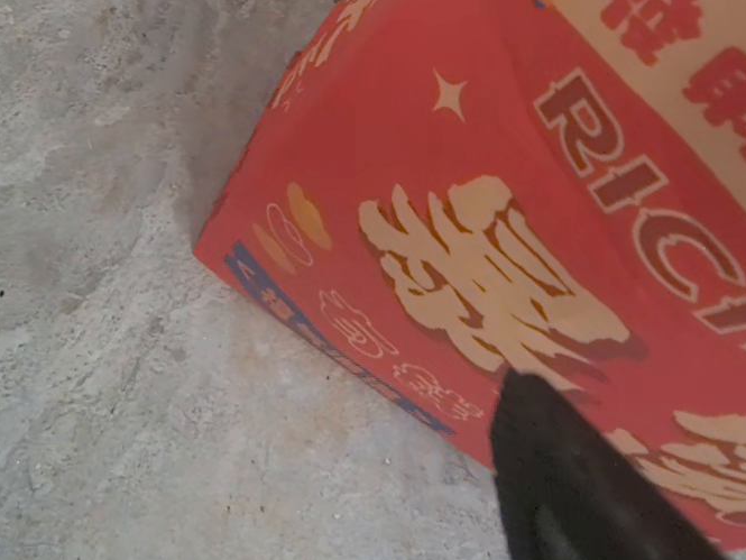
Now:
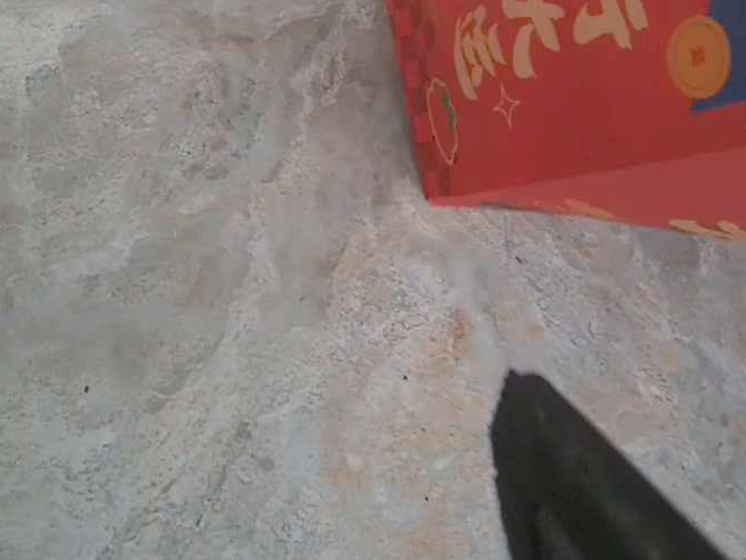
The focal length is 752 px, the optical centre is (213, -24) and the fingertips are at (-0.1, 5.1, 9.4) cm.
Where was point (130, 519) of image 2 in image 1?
[46, 411]
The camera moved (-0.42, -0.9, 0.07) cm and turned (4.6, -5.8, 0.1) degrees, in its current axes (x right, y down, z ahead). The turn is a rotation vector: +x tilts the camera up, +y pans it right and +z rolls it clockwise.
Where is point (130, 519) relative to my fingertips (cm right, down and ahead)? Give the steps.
In image 1: (46, 411)
Lens distortion: small, but non-square pixels can throw off triangulation
Depth by eye ≈ 26.5 cm
Right of the camera ≈ -2.9 cm
Down from the camera ≈ 17.8 cm
Offset = (right, down, depth) - fingertips = (-2.9, 17.8, 26.5) - (-0.1, 5.1, 9.4) = (-2.8, 12.7, 17.1) cm
Between the fingers? no
